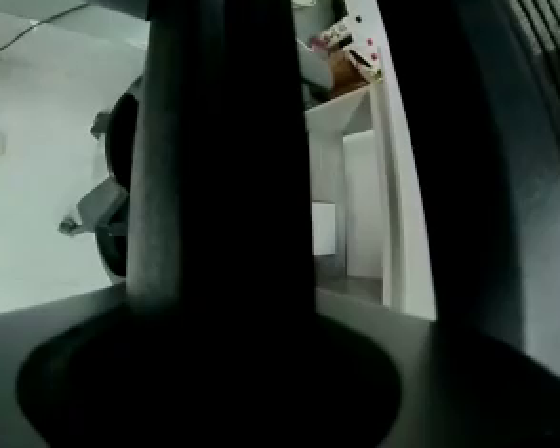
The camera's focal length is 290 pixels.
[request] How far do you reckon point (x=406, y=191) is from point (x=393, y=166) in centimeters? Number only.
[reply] 7.6
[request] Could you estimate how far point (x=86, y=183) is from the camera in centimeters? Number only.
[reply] 85.4
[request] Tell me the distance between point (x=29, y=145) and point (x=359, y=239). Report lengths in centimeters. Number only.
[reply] 130.1
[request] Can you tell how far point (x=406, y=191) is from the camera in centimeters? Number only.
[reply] 78.8
